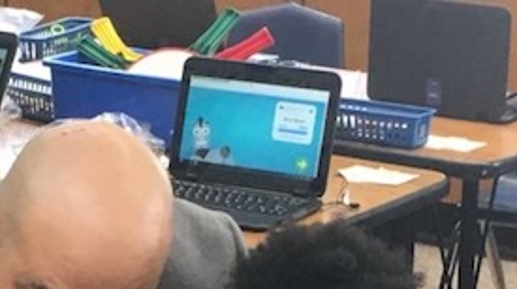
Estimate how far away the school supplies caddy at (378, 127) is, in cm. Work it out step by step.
Edges: (336, 118), (429, 130)
Actual span ≈ 21.3 cm
Span in the image = √((429 − 336)² + (130 − 118)²) = 94 px
Focal length ≈ 1700 px
Distance = focal length × actual span / span in the image = 1700 × 21.3 / 94 = 385.2 cm
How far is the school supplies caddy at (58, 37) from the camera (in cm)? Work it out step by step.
Edges: (18, 48), (89, 26)
Actual span ≈ 19.6 cm
Span in the image = √((89 − 18)² + (48 − 26)²) = 74 px
Distance = focal length × actual span / span in the image = 1700 × 19.6 / 74 = 450.3 cm
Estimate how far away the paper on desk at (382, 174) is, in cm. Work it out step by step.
Edges: (337, 170), (416, 178)
Actual span ≈ 16.9 cm
Span in the image = √((416 − 337)² + (178 − 170)²) = 79 px
Distance = focal length × actual span / span in the image = 1700 × 16.9 / 79 = 363.7 cm
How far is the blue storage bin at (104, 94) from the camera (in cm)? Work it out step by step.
Edges: (44, 63), (178, 96)
Actual span ≈ 30.5 cm
Span in the image = √((178 − 44)² + (96 − 63)²) = 138 px
Distance = focal length × actual span / span in the image = 1700 × 30.5 / 138 = 375.7 cm
